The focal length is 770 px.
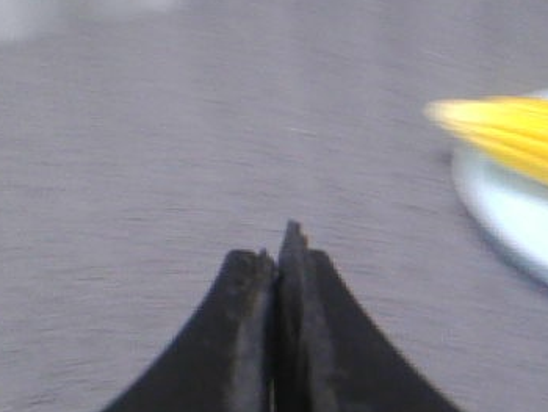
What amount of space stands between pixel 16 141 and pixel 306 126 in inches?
7.87

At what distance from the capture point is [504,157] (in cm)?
40.1

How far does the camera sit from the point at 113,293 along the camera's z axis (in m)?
0.389

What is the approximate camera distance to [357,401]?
0.076 m

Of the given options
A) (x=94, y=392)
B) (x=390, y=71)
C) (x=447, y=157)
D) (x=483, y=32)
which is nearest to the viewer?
(x=94, y=392)

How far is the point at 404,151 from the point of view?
463 mm

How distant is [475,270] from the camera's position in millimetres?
374

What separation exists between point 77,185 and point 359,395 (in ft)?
1.369

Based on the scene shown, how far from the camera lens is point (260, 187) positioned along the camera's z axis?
1.473ft

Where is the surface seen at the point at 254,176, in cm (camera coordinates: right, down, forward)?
(-1.2, -1.8, 45.9)

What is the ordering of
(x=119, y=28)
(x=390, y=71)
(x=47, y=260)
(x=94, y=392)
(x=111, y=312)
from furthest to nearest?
(x=119, y=28) → (x=390, y=71) → (x=47, y=260) → (x=111, y=312) → (x=94, y=392)

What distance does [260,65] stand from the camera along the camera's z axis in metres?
0.583

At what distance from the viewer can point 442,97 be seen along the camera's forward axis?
20.10 inches

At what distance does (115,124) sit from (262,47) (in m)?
0.147

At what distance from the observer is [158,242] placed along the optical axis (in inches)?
16.45

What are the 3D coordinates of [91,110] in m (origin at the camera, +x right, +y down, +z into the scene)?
(-0.132, -0.069, 0.553)

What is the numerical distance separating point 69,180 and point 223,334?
0.408 metres

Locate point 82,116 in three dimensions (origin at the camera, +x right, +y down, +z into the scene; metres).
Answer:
(-0.137, -0.064, 0.547)

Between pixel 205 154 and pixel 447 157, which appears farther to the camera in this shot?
pixel 205 154

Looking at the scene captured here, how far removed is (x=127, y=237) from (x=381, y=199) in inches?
5.55

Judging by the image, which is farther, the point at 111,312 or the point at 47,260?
the point at 47,260

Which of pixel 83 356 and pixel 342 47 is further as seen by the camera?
pixel 342 47

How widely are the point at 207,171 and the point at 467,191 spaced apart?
6.09 inches
